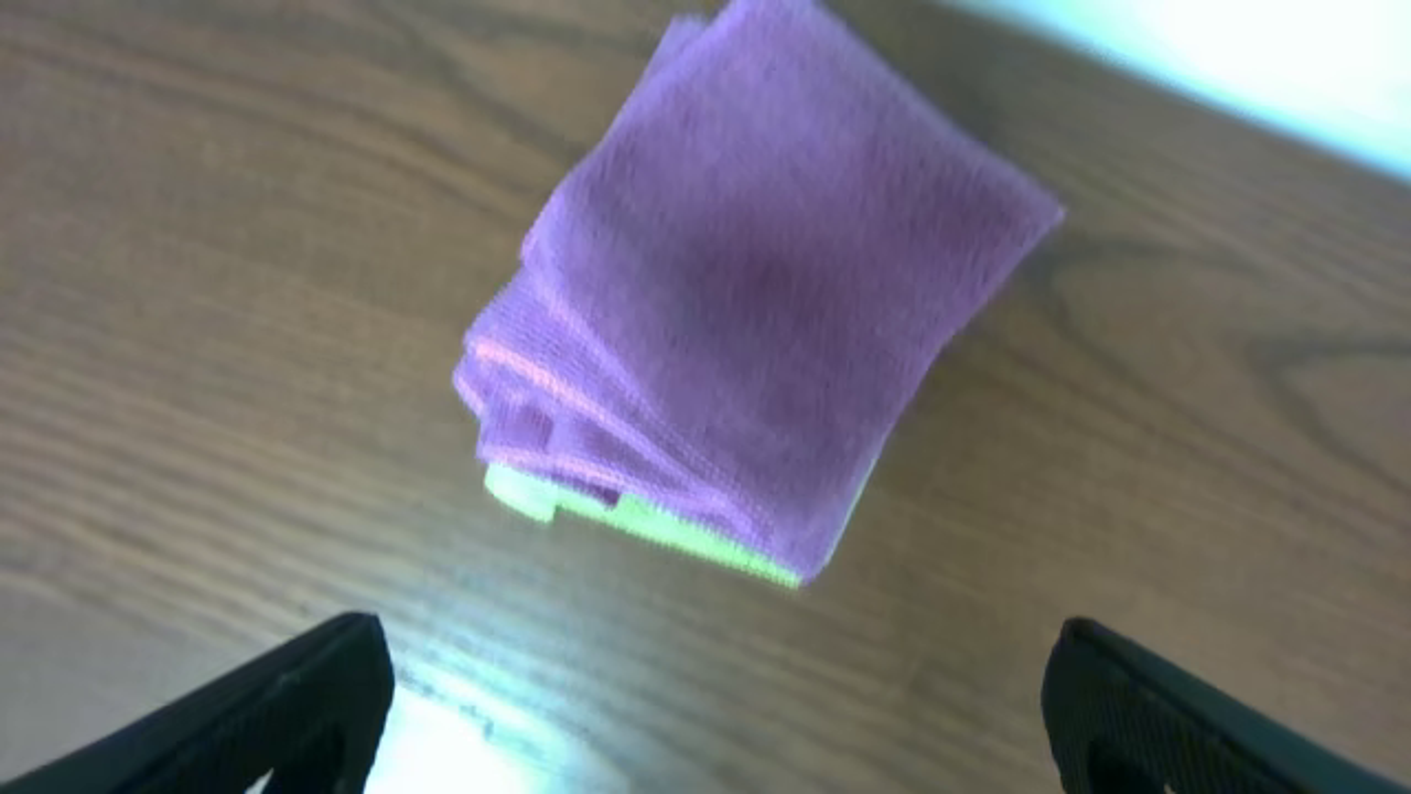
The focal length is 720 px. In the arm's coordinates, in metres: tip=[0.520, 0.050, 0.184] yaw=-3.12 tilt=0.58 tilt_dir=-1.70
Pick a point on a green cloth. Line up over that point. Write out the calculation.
Green cloth: pixel (640, 519)
Spot straight below the gripper: (659, 543)
Offset right in the image ≈ -0.008 m
Offset up in the image ≈ 0.009 m
Image right, in the arm's axes = (cos(yaw), sin(yaw)) = (cos(-3.12), sin(-3.12)) = (-1.000, -0.022)
Image up, in the arm's axes = (-sin(yaw), cos(yaw)) = (0.022, -1.000)
Move = offset right * image right + offset up * image up = -0.008 * (-1.000, -0.022) + 0.009 * (0.022, -1.000) = (0.008, -0.009) m
New position = tip + move = (0.520, 0.050) + (0.008, -0.009) = (0.528, 0.041) m
Distance to move = sqrt(0.008^2 + (-0.009)^2) = 0.012 m
Lined up to begin with (within 0.02 m)? 0.012 < 0.02, so yes
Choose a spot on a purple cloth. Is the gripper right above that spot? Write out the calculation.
Purple cloth: pixel (785, 228)
Spot straight below the gripper: (659, 543)
Offset right in the image ≈ 0.035 m
Offset up in the image ≈ 0.103 m
Image right, in the arm's axes = (cos(yaw), sin(yaw)) = (cos(-3.12), sin(-3.12)) = (-1.000, -0.022)
Image up, in the arm's axes = (-sin(yaw), cos(yaw)) = (0.022, -1.000)
Move = offset right * image right + offset up * image up = 0.035 * (-1.000, -0.022) + 0.103 * (0.022, -1.000) = (-0.033, -0.104) m
New position = tip + move = (0.520, 0.050) + (-0.033, -0.104) = (0.487, -0.054) m
Distance to move = sqrt((-0.033)^2 + (-0.104)^2) = 0.109 m
Lined up (within 0.02 m)? 0.109 >= 0.02, so no
